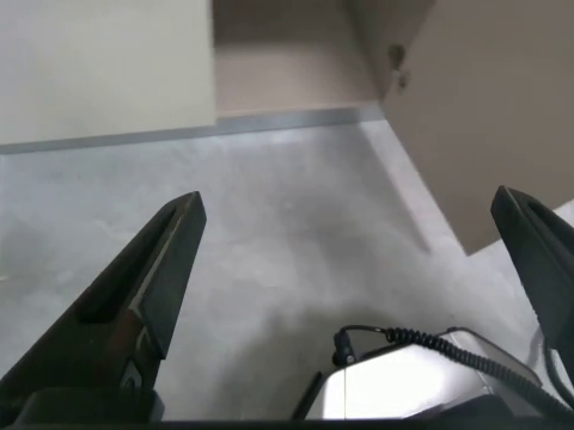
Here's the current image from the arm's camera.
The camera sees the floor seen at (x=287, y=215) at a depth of 842mm.
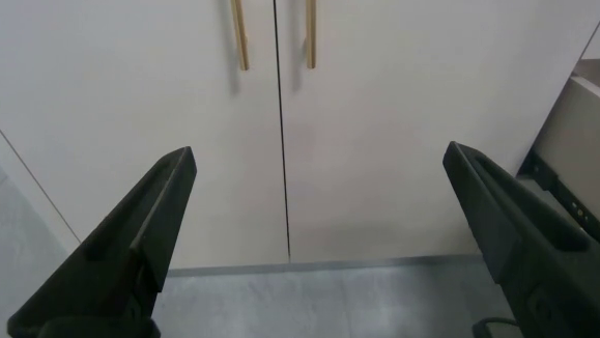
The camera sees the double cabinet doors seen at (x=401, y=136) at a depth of 463mm.
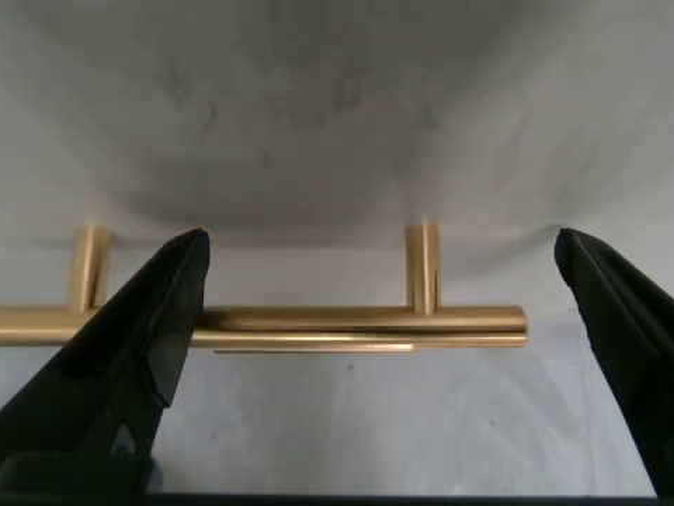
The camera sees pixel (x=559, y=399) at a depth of 486mm.
